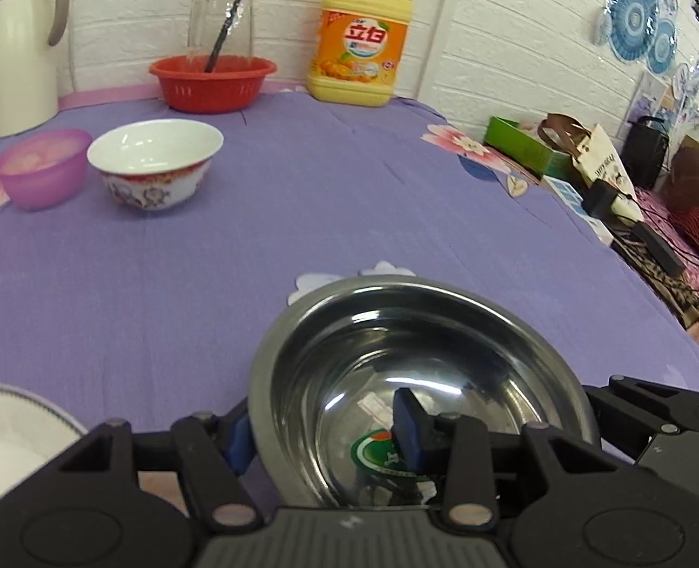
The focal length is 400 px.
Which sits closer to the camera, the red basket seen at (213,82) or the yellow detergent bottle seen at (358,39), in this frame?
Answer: red basket
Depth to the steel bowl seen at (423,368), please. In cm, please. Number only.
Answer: 18.6
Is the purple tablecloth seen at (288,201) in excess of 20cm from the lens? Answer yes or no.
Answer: yes
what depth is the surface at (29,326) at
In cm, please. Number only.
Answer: 18.4
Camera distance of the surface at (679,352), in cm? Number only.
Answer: 28.5
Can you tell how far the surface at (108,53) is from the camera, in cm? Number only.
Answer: 48.8
